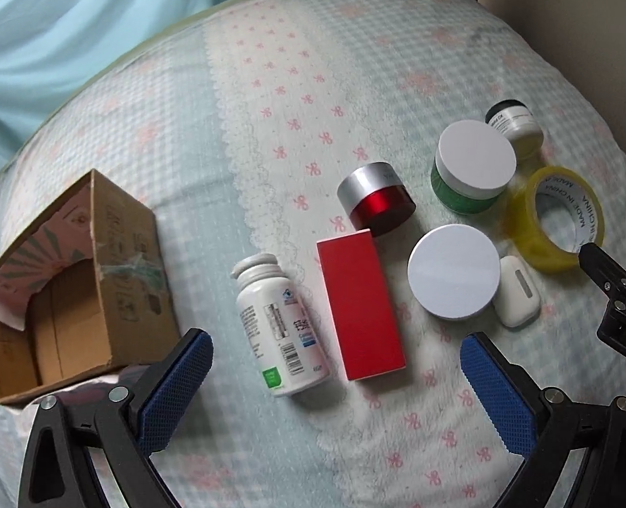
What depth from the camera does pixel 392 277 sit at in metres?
0.24

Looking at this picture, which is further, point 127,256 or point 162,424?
point 127,256

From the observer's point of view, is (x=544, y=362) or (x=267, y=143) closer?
(x=544, y=362)

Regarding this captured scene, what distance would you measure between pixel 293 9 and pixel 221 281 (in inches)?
17.17

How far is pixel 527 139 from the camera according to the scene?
8.00 inches

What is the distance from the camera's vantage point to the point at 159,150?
0.31 meters

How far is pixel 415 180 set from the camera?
0.25 meters

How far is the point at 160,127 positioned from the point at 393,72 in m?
0.30

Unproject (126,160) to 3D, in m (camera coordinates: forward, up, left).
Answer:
(0.321, 0.122, 0.250)

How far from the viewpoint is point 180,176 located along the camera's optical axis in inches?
11.59

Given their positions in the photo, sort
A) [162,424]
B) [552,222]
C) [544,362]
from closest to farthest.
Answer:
[162,424], [544,362], [552,222]

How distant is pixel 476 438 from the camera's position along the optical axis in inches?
7.08

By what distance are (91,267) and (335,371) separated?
30.4 cm

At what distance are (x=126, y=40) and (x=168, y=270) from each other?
2.587 feet

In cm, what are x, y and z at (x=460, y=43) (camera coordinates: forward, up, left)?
(29.2, 29.3, -19.7)

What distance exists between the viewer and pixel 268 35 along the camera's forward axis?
0.35 meters

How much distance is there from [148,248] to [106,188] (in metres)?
0.07

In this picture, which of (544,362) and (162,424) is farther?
(544,362)

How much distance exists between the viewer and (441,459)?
18.0 centimetres

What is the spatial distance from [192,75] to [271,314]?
0.36 m

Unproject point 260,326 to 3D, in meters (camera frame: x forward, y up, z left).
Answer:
(0.201, -0.051, 0.037)

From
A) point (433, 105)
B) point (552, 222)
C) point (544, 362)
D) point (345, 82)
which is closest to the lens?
point (544, 362)

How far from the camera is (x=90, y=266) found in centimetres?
28.4
